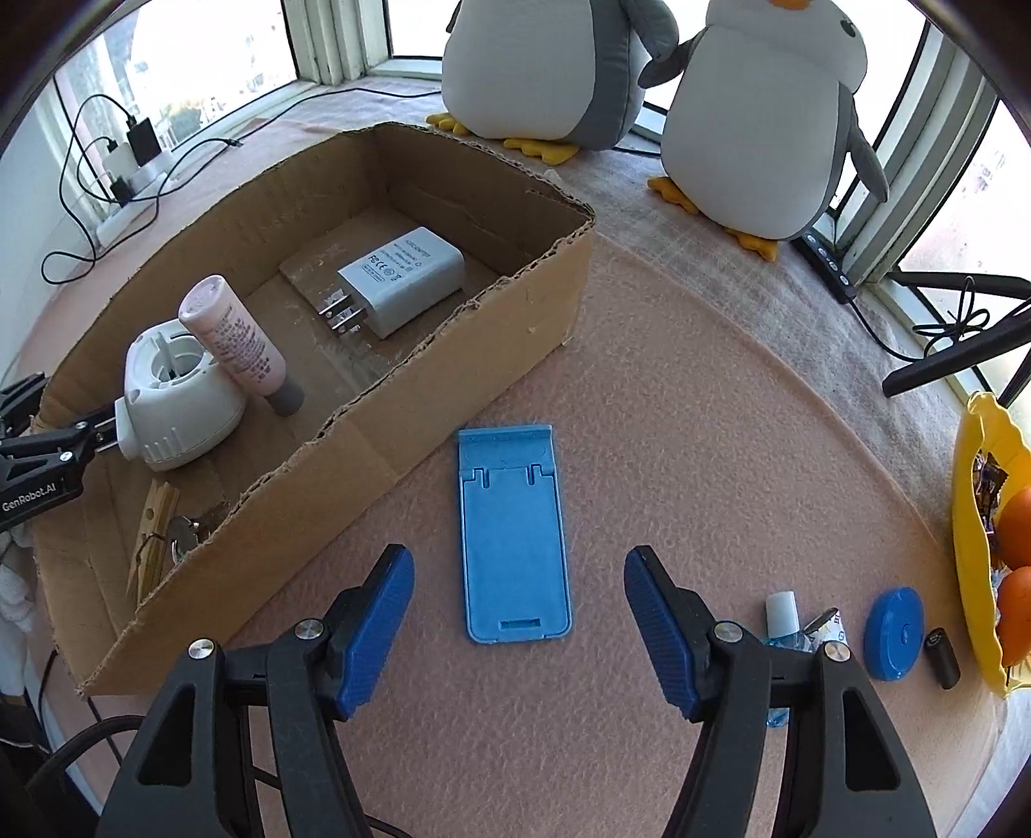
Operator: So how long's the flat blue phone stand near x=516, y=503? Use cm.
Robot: 7.8 cm
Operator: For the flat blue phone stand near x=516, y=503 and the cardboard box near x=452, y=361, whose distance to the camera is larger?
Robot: the flat blue phone stand
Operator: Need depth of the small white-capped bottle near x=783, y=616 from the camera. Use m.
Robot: 0.119 m
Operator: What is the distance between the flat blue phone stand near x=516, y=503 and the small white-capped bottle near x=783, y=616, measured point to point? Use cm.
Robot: 11.6 cm
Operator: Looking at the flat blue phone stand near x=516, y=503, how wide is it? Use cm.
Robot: 3.6 cm
